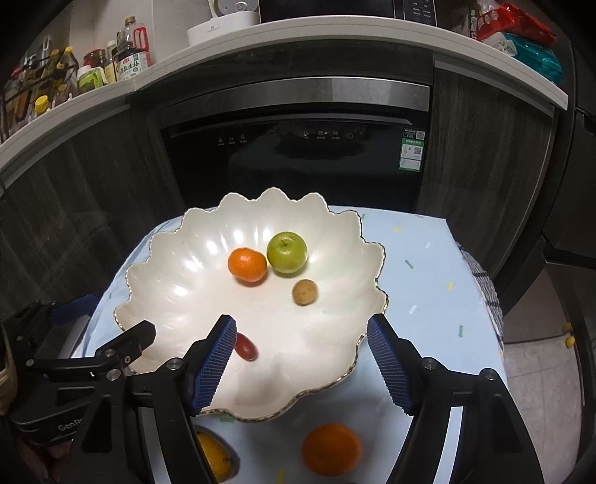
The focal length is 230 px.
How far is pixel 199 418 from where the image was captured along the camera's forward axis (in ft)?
0.538

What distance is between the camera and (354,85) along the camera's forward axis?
301 mm

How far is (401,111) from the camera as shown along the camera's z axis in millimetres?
316

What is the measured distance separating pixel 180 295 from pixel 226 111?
0.358 m

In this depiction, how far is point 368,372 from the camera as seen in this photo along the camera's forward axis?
19.0 cm

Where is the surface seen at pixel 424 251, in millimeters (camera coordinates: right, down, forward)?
(173, -6, 290)

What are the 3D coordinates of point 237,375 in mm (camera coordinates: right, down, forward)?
(-61, 113, 191)

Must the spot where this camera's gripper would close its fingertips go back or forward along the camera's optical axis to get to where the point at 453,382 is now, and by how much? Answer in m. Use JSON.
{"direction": "back", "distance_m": 0.068}

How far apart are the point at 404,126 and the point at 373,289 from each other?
0.319m

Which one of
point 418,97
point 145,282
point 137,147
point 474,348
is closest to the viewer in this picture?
point 474,348

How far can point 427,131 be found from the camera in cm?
32.7

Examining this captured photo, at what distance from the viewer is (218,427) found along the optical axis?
6.22 inches

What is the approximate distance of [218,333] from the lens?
0.308 feet

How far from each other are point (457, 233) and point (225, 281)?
51.0 cm

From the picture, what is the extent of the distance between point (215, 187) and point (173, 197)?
0.499 feet

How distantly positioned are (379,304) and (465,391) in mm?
117

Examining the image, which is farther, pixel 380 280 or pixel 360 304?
pixel 380 280

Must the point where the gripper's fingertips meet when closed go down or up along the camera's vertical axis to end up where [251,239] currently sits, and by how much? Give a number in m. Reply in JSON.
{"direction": "up", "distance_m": 0.060}

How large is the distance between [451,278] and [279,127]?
38.8 cm

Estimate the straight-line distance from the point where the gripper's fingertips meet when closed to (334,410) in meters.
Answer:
0.110

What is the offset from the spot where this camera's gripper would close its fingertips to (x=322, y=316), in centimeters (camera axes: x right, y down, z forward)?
(2.1, 2.6, 10.3)

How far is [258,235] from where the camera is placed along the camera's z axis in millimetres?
315

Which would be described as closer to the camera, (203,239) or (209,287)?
(209,287)

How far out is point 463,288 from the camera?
0.769 feet

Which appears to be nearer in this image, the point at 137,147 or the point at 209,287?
the point at 209,287

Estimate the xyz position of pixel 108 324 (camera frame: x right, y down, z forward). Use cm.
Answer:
(-27.5, 9.7, 23.2)

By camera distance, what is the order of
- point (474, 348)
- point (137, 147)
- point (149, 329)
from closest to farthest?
point (149, 329) < point (474, 348) < point (137, 147)
